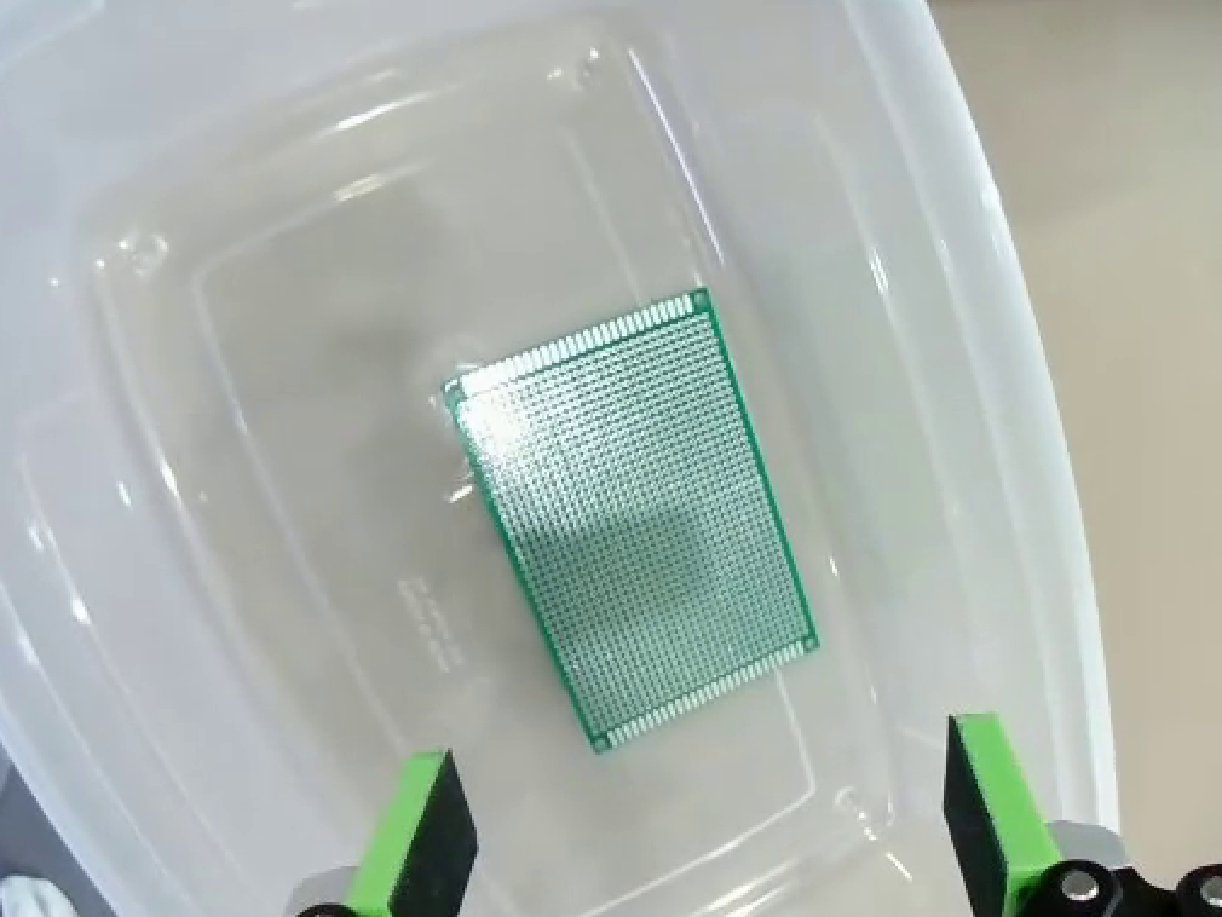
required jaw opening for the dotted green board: 75 mm
